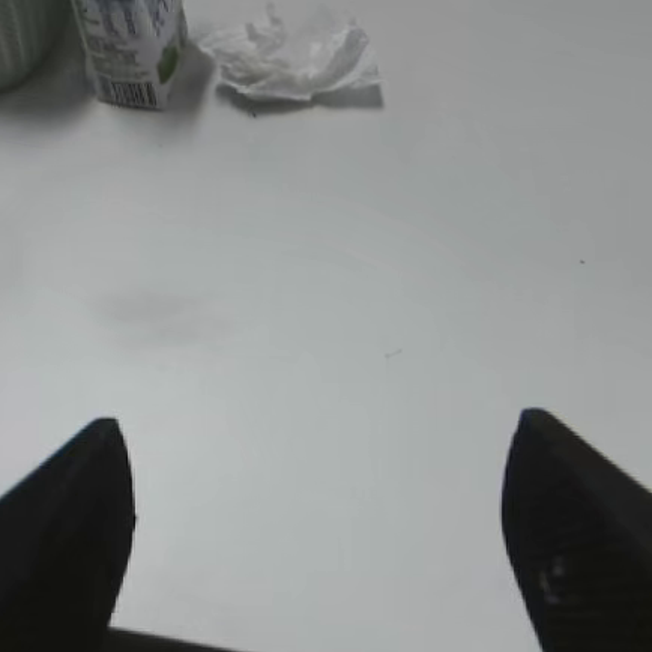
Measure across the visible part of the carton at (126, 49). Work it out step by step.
Actual size ≈ 5.8 cm
Edges: (83, 49), (182, 49)
Size in pixels = 182 - 83 = 99 px
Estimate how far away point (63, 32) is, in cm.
45.2
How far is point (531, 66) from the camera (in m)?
0.468
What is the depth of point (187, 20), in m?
0.469
